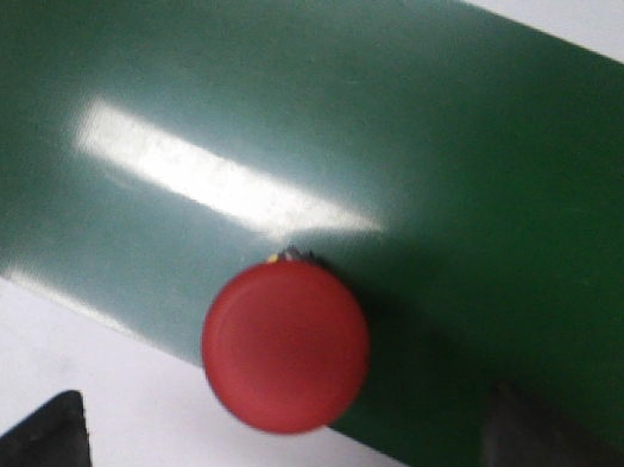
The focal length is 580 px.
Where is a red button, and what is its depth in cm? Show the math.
Position in the image: (284, 333)
Opposite edges: (285, 262), (285, 433)
Span in pixels = 433 - 262 = 171 px
Physical span ≈ 3.7 cm
Distance from the camera = focal length × physical span / span in pixels = 580 × 3.7 / 171 = 12.5 cm
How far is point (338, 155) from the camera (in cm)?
20.1
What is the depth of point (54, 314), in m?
0.287
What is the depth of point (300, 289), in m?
0.128
